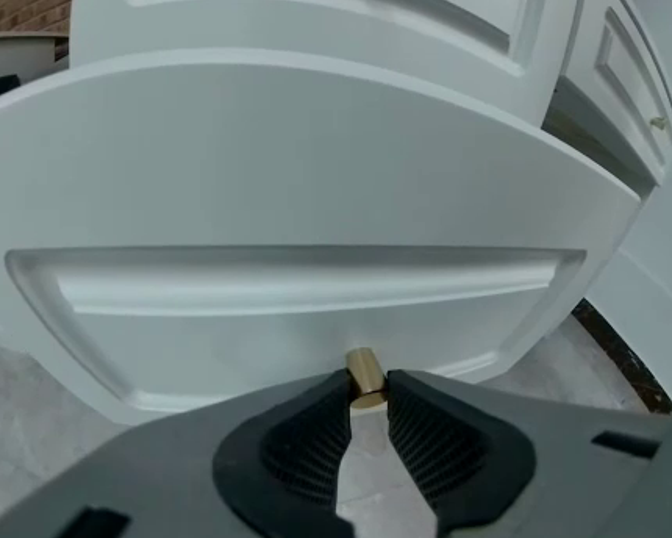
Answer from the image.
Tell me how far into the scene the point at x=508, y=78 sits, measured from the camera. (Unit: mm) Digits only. 128
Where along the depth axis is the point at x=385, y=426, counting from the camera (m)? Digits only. 0.434
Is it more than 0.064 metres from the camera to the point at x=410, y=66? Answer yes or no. yes
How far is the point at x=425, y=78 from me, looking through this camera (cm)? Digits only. 13.0
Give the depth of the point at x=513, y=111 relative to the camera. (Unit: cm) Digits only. 14.6
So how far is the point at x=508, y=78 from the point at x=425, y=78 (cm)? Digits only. 7.9
